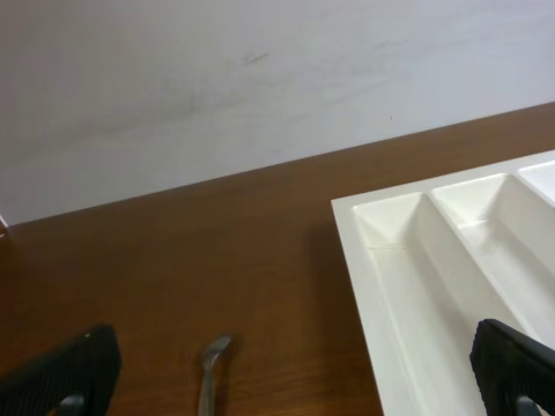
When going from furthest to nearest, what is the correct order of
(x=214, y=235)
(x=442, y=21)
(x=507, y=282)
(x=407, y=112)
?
(x=407, y=112) → (x=442, y=21) → (x=214, y=235) → (x=507, y=282)

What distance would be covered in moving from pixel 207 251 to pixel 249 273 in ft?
0.26

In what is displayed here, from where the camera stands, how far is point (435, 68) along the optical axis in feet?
1.79

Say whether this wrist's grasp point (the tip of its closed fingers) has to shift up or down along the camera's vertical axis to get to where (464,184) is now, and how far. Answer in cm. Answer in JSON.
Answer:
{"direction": "up", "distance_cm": 5.7}

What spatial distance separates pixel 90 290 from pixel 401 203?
1.196 ft

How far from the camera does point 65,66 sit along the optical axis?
1.826 feet

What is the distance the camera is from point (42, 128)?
59.8cm

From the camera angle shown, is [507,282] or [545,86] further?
[545,86]

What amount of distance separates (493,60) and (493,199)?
299 mm

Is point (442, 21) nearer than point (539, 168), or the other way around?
point (539, 168)

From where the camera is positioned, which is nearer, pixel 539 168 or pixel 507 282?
pixel 507 282

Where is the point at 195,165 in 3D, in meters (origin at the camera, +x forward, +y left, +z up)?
(0.622, 0.132, 0.069)

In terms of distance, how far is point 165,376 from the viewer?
1.025 ft

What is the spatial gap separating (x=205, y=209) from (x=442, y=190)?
32.9cm

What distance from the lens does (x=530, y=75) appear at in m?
0.54

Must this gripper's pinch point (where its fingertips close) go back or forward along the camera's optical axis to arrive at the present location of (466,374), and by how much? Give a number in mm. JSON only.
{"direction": "forward", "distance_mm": 151}

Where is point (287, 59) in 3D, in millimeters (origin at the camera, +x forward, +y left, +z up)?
(549, -15, 217)

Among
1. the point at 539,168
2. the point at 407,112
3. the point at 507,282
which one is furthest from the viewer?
the point at 407,112

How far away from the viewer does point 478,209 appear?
36.2 cm

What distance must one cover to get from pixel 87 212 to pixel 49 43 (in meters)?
0.27

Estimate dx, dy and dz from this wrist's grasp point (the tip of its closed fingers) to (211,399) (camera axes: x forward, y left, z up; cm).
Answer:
(18.6, 5.4, -10.9)

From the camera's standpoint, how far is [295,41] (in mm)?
537

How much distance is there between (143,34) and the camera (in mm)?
535

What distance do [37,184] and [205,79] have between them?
0.34 metres

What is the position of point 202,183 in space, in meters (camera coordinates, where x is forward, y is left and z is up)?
(0.639, 0.124, 0.042)

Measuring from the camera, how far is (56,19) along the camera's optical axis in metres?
0.53

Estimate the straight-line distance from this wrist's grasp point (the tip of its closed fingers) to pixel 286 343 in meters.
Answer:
0.23
